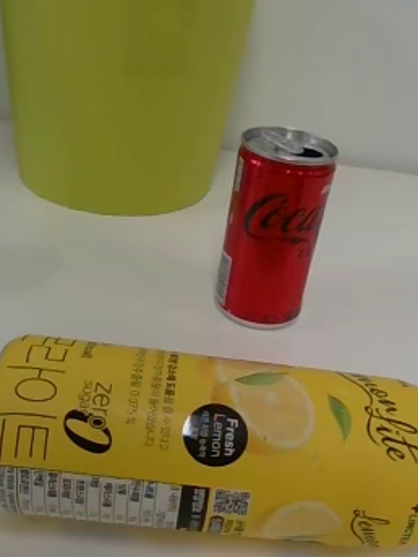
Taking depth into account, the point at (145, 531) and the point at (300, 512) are 2.5 inches apart.
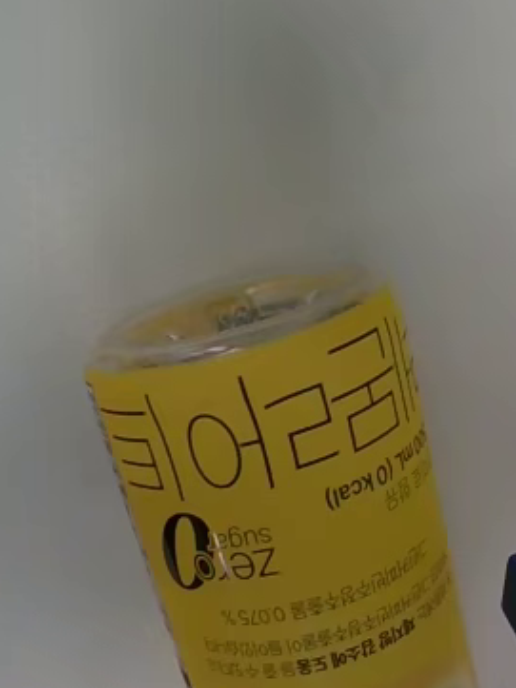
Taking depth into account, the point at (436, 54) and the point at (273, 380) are 4.2 inches apart.
